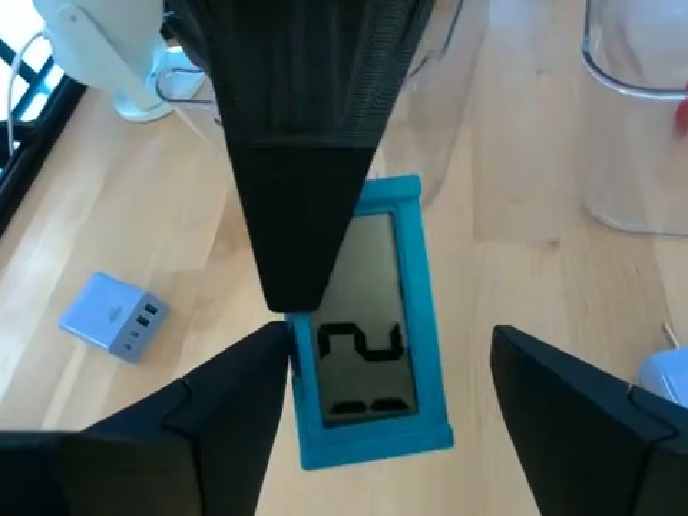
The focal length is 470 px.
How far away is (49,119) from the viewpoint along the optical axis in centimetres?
49.1

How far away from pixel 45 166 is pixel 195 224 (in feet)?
0.75

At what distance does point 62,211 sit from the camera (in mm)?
424

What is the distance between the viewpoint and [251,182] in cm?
8.8

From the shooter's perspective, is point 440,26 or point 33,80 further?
point 33,80

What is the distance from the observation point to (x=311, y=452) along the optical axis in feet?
0.33

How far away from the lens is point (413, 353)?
103mm

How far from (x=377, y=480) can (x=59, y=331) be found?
0.27m

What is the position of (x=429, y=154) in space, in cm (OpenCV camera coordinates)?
(6.0, -7.4, 32.9)

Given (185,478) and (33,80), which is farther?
(33,80)

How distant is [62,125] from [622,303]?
1.793 feet

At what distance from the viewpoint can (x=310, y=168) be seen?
8.8 centimetres

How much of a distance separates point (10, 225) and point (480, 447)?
1.496 feet

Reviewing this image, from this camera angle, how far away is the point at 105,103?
50.4cm

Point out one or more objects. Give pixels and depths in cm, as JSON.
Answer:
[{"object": "grey display", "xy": [370, 337], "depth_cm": 10.4}]

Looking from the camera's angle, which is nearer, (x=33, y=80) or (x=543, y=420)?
(x=543, y=420)

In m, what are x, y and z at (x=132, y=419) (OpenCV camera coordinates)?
(-0.028, 0.022, 0.062)

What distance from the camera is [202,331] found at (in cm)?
30.7
